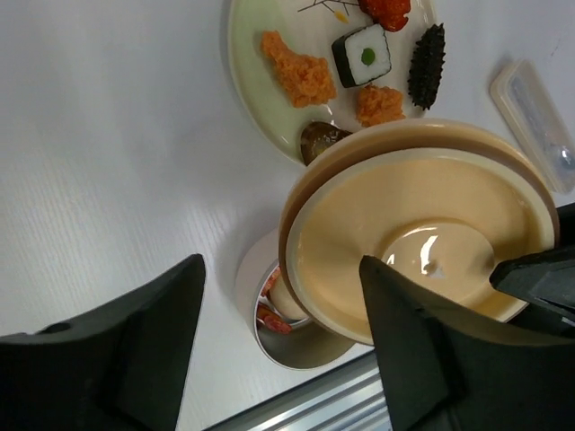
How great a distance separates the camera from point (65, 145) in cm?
24.7

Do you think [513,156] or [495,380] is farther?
[513,156]

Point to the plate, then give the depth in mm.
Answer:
[247,81], 280 mm

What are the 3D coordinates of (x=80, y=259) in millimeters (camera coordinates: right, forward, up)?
(-160, 267, -32)

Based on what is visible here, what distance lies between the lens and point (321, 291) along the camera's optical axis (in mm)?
165

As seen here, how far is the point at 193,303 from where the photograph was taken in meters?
0.13

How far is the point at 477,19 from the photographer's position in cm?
36.7

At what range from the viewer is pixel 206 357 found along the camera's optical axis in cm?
32.7

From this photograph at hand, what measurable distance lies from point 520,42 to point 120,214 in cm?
46.3

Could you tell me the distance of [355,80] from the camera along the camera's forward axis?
0.963 ft

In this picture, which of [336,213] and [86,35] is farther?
[86,35]

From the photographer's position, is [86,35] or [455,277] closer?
[455,277]

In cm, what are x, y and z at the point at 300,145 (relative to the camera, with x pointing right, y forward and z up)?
(1.0, 30.6, 6.4)

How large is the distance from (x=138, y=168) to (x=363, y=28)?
0.702 ft

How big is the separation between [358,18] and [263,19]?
0.291ft

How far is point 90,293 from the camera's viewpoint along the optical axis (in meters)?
0.28

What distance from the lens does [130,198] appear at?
10.69 inches

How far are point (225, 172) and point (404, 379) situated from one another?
0.23 m
